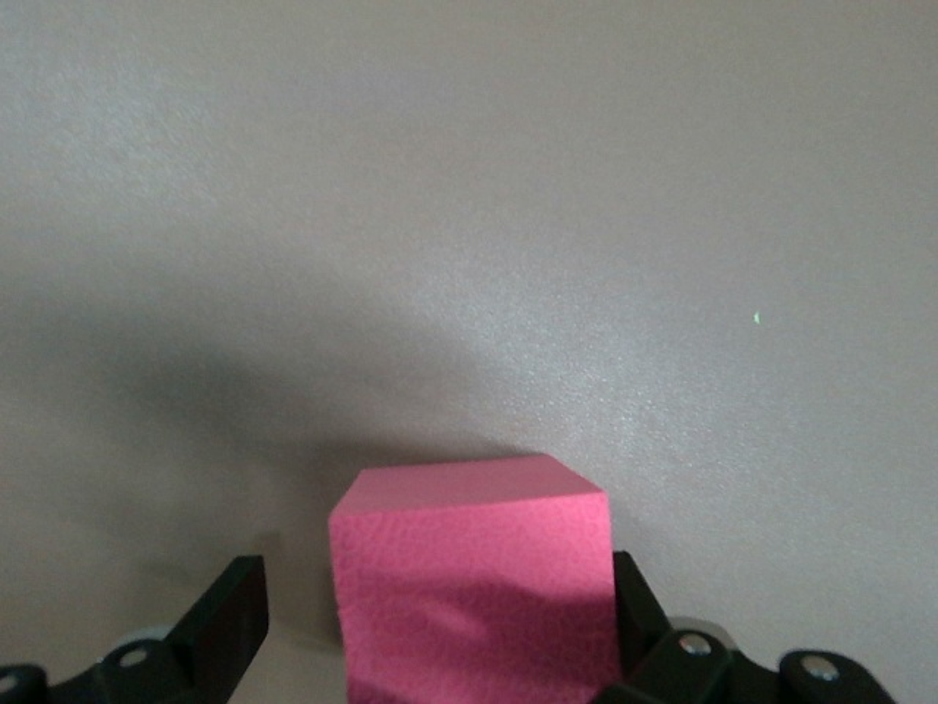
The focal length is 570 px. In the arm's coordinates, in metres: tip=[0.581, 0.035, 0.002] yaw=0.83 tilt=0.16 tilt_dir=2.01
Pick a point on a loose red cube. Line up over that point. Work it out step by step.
Loose red cube: at (469, 565)
Where the gripper would land: (435, 560)
Error right in the picture ≈ 0.007 m
Error up in the picture ≈ 0.015 m
Picture right, in the arm's axes = (cos(yaw), sin(yaw)) = (cos(0.83), sin(0.83)) = (0.675, 0.738)
Picture up, in the arm's axes = (-sin(yaw), cos(yaw)) = (-0.738, 0.675)
Move = error right × picture right + error up × picture up = 0.007 × (0.675, 0.738) + 0.015 × (-0.738, 0.675) = (-0.006, 0.015) m
Target = tip + move = (0.581, 0.035) + (-0.006, 0.015) = (0.575, 0.050) m
Length of the move = √((-0.006)² + 0.015²) = 0.016 m
Lined up already (within 0.02 m)? 0.016 < 0.02, so yes
